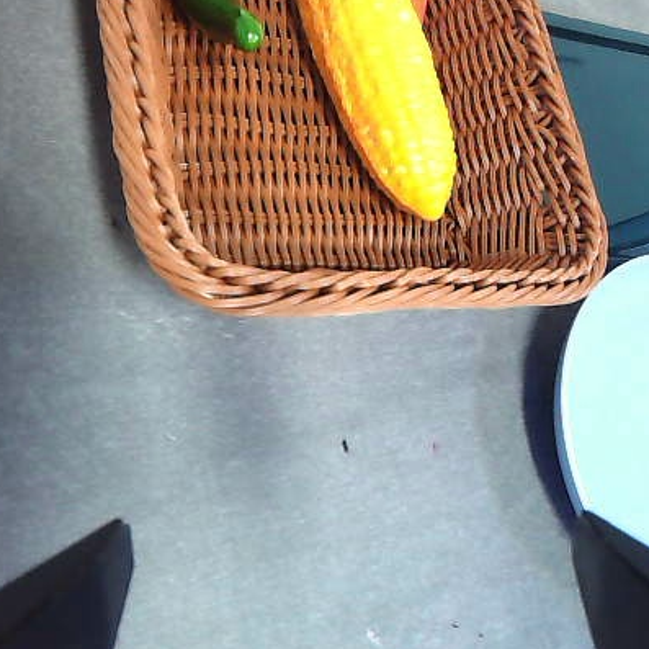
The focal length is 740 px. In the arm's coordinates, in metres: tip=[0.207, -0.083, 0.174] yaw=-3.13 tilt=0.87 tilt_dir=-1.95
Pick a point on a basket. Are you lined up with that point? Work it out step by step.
Basket: at (313, 210)
Spot straight below the gripper: (167, 621)
Error right in the picture ≈ 0.040 m
Error up in the picture ≈ 0.168 m
Picture right, in the arm's axes = (cos(yaw), sin(yaw)) = (cos(-3.13), sin(-3.13)) = (-1.000, -0.012)
Picture up, in the arm's axes = (-sin(yaw), cos(yaw)) = (0.012, -1.000)
Move = error right · picture right + error up · picture up = 0.040 · (-1.000, -0.012) + 0.168 · (0.012, -1.000) = (-0.038, -0.168) m
New position = tip + move = (0.207, -0.083) + (-0.038, -0.168) = (0.169, -0.251) m
Distance to move = √((-0.038)² + (-0.168)²) = 0.172 m
Lined up (within 0.02 m)? 0.172 ≥ 0.02, so no
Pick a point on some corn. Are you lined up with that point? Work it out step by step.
Corn: at (376, 71)
Spot straight below the gripper: (167, 621)
Error right in the picture ≈ 0.049 m
Error up in the picture ≈ 0.210 m
Picture right, in the arm's axes = (cos(yaw), sin(yaw)) = (cos(-3.13), sin(-3.13)) = (-1.000, -0.012)
Picture up, in the arm's axes = (-sin(yaw), cos(yaw)) = (0.012, -1.000)
Move = error right · picture right + error up · picture up = 0.049 · (-1.000, -0.012) + 0.210 · (0.012, -1.000) = (-0.046, -0.211) m
New position = tip + move = (0.207, -0.083) + (-0.046, -0.211) = (0.161, -0.294) m
Distance to move = √((-0.046)² + (-0.211)²) = 0.216 m
Lined up (within 0.02 m)? 0.216 ≥ 0.02, so no
